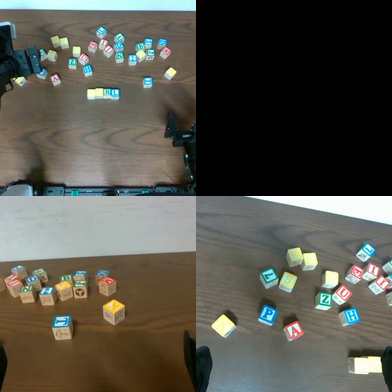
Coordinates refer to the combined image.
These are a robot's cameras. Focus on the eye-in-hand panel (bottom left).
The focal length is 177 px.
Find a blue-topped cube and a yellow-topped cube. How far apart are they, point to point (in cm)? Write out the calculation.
Blue-topped cube: pixel (61, 326), depth: about 29.7 cm
Yellow-topped cube: pixel (113, 311), depth: about 31.7 cm
Gap in the image plane: about 9.2 cm
Depth gap = 31.7 - 29.7 = 2.0 cm
Distance = sqrt(gap in the image plane^2 + depth gap^2) = sqrt(9.2^2 + 2.0^2) = 9.4 cm
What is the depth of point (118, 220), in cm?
54.4
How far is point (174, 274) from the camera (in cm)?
46.9
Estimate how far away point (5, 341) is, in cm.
32.2
